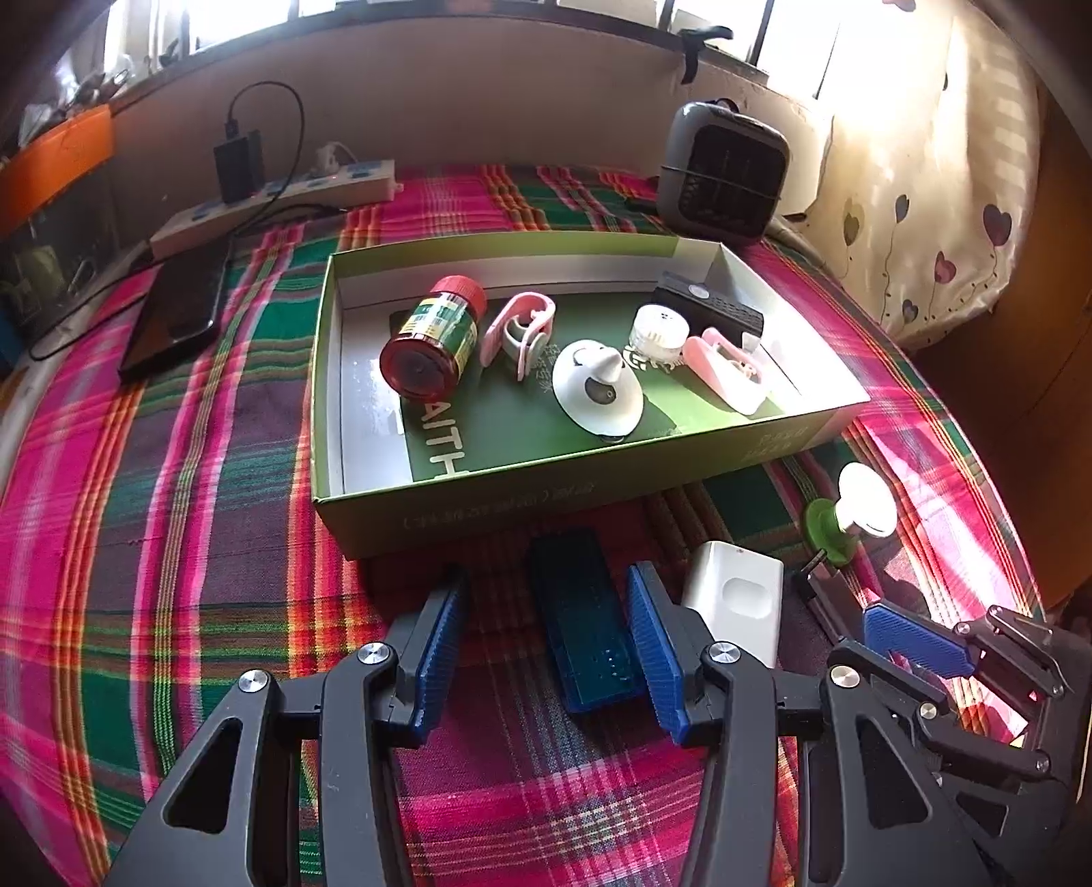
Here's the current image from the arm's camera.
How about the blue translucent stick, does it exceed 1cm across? yes
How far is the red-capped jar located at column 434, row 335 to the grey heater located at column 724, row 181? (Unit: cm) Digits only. 30.7
